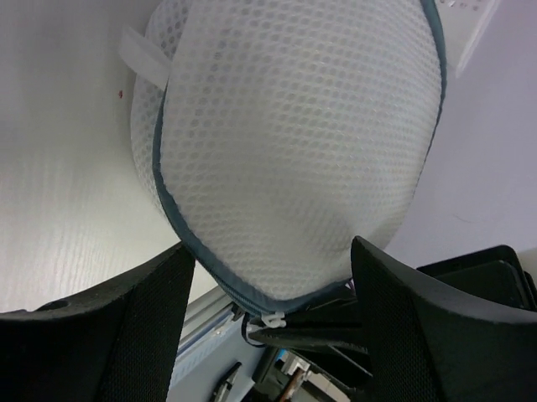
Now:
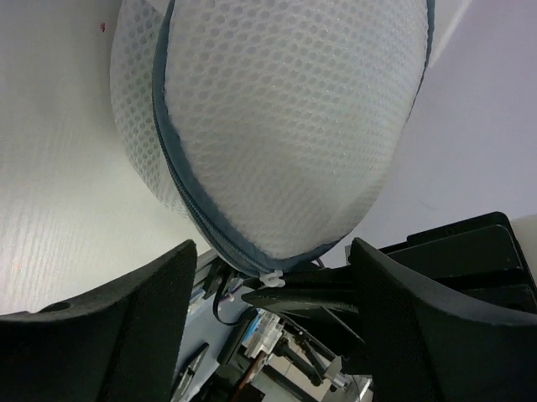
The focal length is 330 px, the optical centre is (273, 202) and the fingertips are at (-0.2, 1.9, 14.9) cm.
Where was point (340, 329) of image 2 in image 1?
[349, 364]
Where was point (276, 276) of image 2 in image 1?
[277, 318]
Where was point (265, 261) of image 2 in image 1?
[265, 304]
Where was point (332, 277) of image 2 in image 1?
[333, 316]
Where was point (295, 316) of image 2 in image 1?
[304, 351]
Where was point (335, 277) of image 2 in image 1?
[336, 315]
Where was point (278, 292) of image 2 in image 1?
[281, 332]
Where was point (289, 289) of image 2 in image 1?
[291, 329]
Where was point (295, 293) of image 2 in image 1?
[297, 333]
